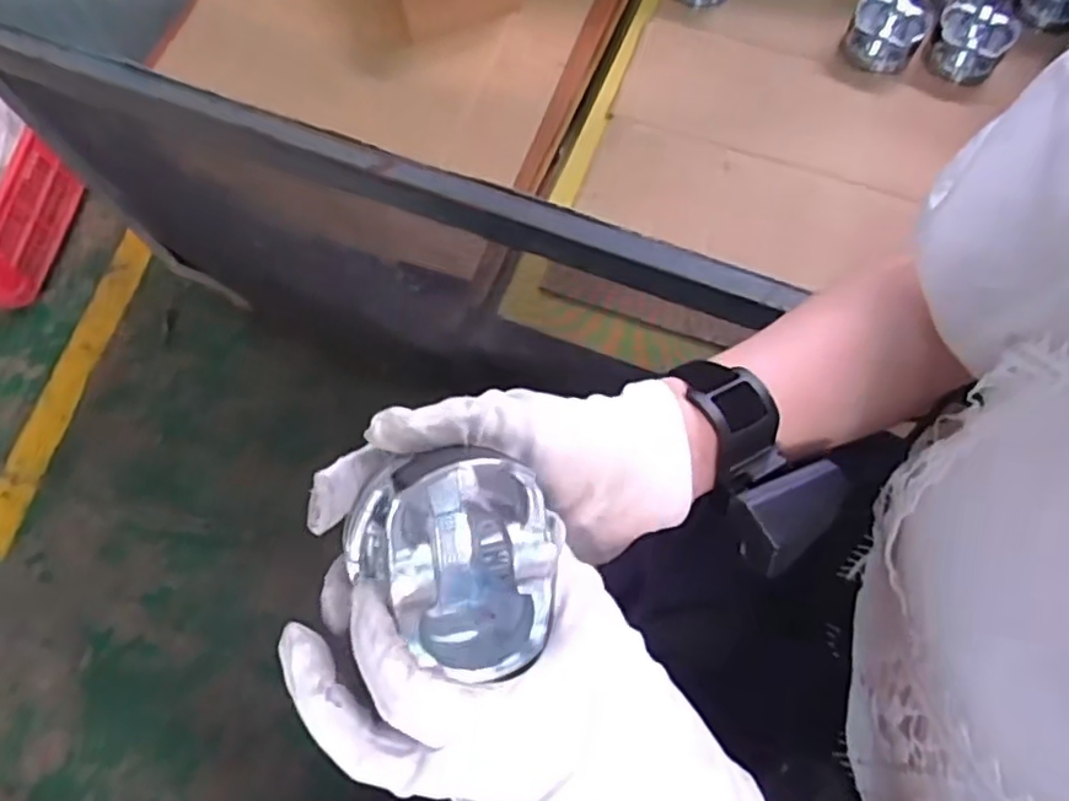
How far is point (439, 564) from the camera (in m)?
0.257
